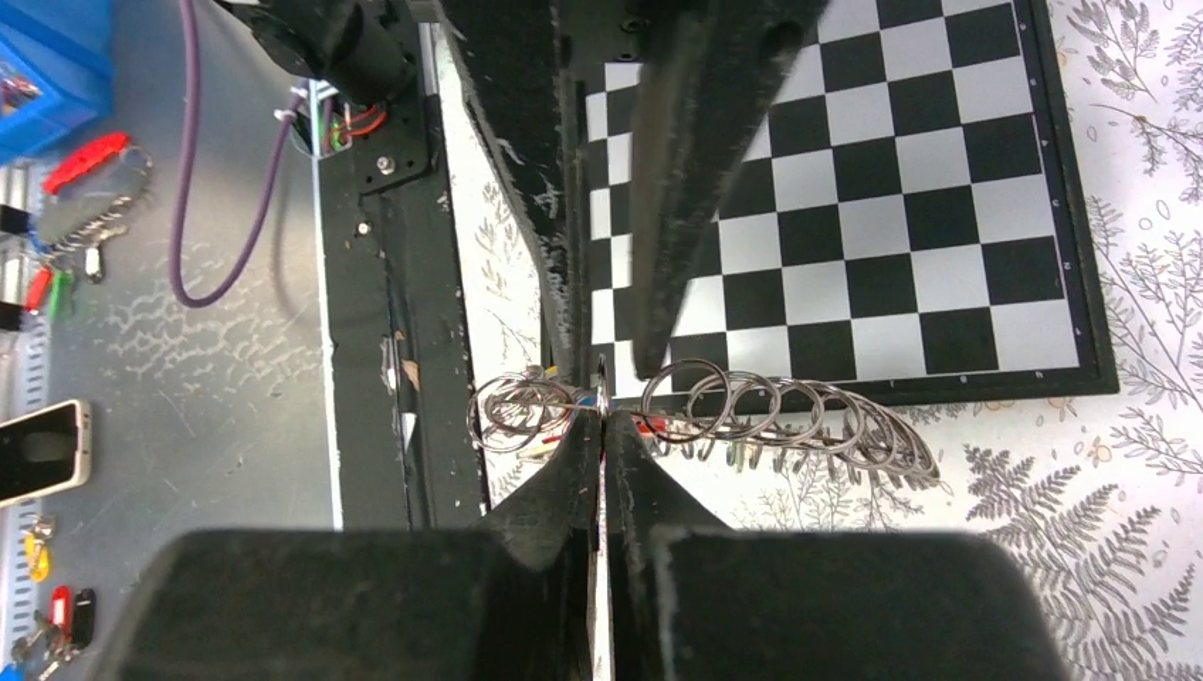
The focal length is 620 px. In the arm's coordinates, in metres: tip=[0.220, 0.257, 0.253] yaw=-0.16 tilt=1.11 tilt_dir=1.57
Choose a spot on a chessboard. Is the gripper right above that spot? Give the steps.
Chessboard: pixel (895, 283)
Going straight down, the gripper lands at: (734, 455)
Gap right in the picture ≈ 0.098 m
Gap up in the picture ≈ 0.094 m
Picture right, in the arm's axes = (cos(yaw), sin(yaw)) = (cos(-0.16), sin(-0.16)) = (0.987, -0.159)
Picture up, in the arm's axes = (-sin(yaw), cos(yaw)) = (0.159, 0.987)
Move = gap right × picture right + gap up × picture up = 0.098 × (0.987, -0.159) + 0.094 × (0.159, 0.987) = (0.112, 0.077) m
Target = tip + move = (0.220, 0.257) + (0.112, 0.077) = (0.332, 0.334) m
Length of the move = √(0.112² + 0.077²) = 0.136 m
Lined up (within 0.02 m)? 0.136 ≥ 0.02, so no
